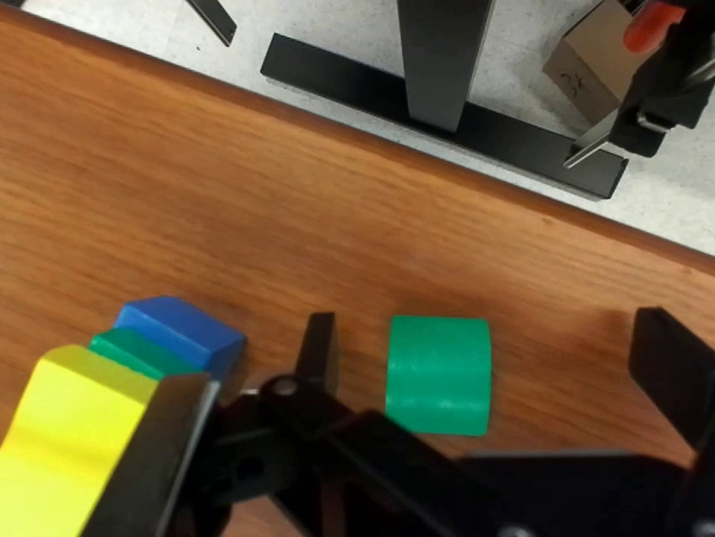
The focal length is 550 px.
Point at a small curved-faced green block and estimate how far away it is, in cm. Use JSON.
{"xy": [439, 351], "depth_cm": 15.0}
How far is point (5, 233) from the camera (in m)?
0.182
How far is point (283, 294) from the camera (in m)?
0.178
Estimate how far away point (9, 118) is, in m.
0.181
